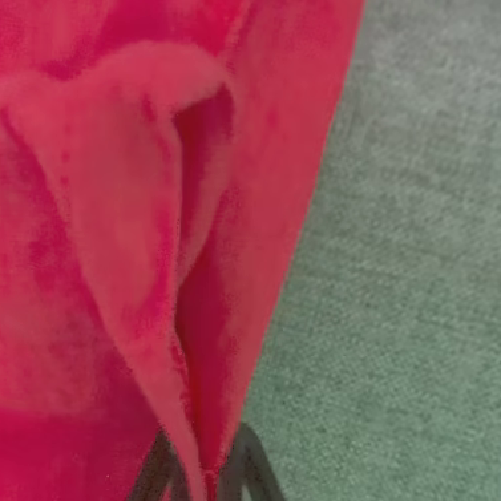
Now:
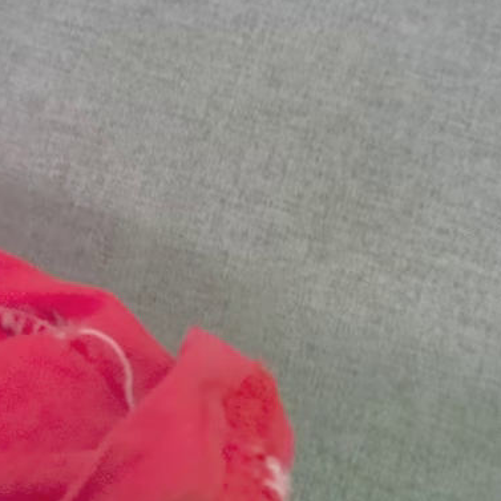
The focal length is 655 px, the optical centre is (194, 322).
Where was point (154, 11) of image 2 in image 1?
out of view
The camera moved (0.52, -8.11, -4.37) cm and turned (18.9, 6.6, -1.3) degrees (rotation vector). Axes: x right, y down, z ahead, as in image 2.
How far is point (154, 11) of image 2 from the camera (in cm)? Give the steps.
Match in image 1: out of view, so can't triangulate
Depth by eye ≈ 17.5 cm
